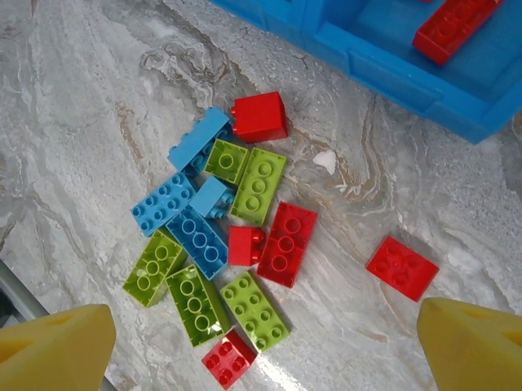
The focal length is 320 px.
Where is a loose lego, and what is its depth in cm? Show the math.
Position in the image: (229, 245)
Edges: (245, 266), (247, 226)
Apparent size = √((247 - 245)² + (266 - 226)²) = 40 px
Actual size ≈ 3.2 cm
Distance from the camera = focal length · actual size / apparent size = 320 · 3.2 / 40 = 25.6 cm
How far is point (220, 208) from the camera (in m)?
0.277
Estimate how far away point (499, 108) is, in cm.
19.0
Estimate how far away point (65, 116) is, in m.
0.352
